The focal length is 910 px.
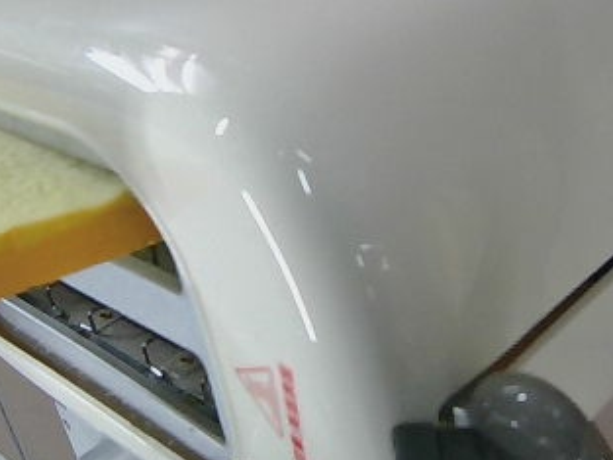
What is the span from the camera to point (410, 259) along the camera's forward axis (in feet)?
0.51

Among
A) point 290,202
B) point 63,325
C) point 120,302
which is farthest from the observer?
point 63,325

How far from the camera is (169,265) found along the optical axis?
199mm

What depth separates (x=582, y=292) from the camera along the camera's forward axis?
0.613ft

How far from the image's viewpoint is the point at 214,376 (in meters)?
0.19

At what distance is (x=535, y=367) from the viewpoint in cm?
17.8

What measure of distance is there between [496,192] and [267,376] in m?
0.05

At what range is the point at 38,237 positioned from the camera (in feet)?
0.58

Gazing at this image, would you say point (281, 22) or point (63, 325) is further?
point (63, 325)

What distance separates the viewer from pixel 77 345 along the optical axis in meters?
0.26

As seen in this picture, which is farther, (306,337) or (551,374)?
(551,374)

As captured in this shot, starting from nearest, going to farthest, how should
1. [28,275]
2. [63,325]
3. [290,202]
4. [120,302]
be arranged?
1. [290,202]
2. [28,275]
3. [120,302]
4. [63,325]

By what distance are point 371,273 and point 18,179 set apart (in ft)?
0.28

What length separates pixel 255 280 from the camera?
0.16 m

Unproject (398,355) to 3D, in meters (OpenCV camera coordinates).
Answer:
(0.016, 0.021, 0.155)

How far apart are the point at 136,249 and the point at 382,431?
7.8 cm

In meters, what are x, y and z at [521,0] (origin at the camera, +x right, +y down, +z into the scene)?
(0.043, -0.046, 0.175)

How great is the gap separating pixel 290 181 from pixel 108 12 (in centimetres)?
6.1

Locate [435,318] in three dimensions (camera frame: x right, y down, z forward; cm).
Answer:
(2.3, 1.5, 15.8)

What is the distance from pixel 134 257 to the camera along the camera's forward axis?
21.1cm

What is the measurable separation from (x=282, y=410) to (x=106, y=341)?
0.11 meters

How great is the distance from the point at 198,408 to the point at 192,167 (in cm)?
9.0

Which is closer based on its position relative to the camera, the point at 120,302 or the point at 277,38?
the point at 277,38
